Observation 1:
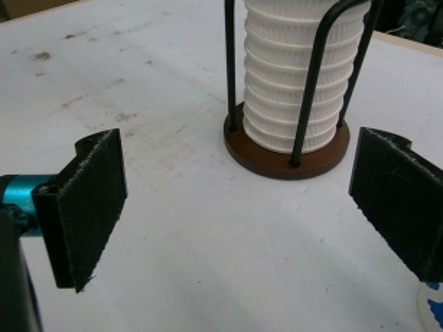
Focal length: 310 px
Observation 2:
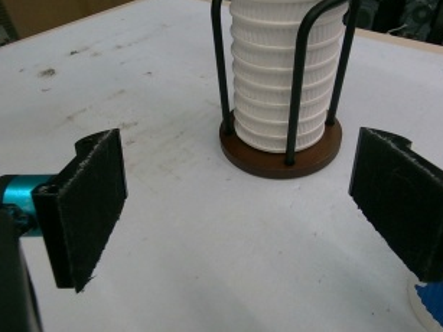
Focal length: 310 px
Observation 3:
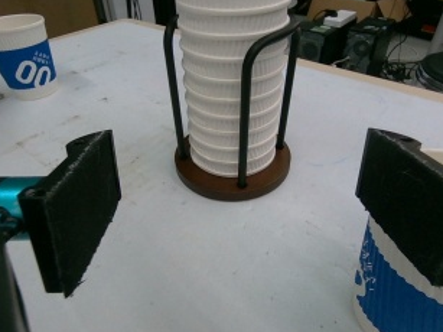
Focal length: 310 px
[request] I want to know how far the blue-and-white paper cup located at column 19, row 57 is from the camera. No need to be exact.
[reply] 374 mm
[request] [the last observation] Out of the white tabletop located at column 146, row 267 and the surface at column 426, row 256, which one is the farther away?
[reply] the white tabletop located at column 146, row 267
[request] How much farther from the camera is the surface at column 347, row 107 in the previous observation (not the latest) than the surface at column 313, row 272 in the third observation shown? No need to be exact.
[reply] 106 mm
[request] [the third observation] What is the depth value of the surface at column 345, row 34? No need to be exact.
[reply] 1604 mm
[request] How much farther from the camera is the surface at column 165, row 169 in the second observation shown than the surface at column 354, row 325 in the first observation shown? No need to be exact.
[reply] 102 mm
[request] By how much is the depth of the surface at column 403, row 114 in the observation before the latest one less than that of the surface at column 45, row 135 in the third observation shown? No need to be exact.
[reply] 47 mm
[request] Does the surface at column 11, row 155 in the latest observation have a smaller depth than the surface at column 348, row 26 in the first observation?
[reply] no
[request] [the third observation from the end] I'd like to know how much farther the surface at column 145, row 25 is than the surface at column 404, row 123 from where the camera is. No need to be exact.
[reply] 196 mm
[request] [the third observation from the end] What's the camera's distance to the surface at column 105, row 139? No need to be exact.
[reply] 96 mm
